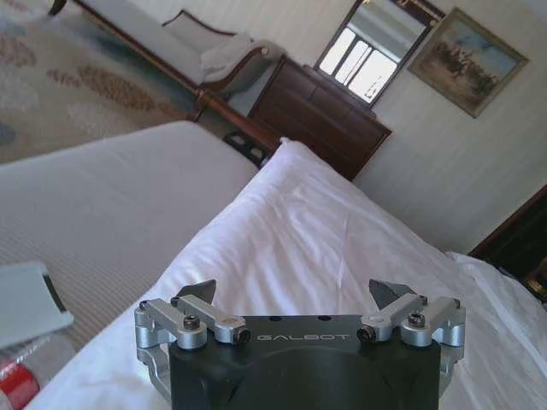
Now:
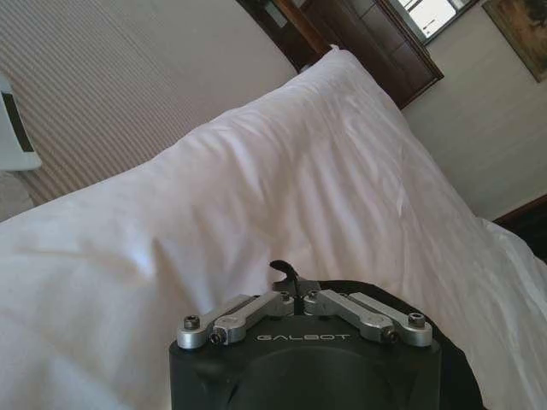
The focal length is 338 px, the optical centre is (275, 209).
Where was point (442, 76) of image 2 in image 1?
[390, 131]
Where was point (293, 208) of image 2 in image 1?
[241, 312]
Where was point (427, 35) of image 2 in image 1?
[369, 100]
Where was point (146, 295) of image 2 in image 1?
[148, 394]
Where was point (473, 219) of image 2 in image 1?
[434, 259]
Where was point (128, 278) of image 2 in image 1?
[138, 387]
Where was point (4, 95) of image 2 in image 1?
[44, 276]
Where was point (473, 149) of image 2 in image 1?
[440, 184]
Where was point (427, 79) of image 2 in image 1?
[378, 136]
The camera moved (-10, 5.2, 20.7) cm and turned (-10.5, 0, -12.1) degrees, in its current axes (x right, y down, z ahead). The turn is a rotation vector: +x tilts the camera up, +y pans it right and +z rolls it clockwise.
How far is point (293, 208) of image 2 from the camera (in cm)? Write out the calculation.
Same point in image 1: (241, 312)
Lens distortion: small
With the camera's turn undone = (241, 312) rotated by (10.5, 0, 12.1) degrees = (228, 239)
Parallax in x = 228 - 293 = -65 px
Pixels from centre = 228 - 275 = -47 px
Depth = (focal length * move right - pixels from centre * move ahead) / parallax = (338 * (-10) - (-47) * 20.7) / (-65) = (-3380 - (-972.9)) / (-65) = -2407.1 / (-65) = 37.0 cm
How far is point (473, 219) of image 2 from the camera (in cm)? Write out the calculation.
Same point in image 1: (434, 259)
Lens distortion: small
With the camera's turn undone = (434, 259) rotated by (10.5, 0, 12.1) degrees = (424, 229)
Parallax in x = 424 - 473 = -49 px
Pixels from centre = 424 - 275 = 149 px
Depth = (focal length * move right - pixels from centre * move ahead) / parallax = (338 * (-10) - 149 * 20.7) / (-49) = (-3380 - 3084.3) / (-49) = -6464.3 / (-49) = 131.9 cm
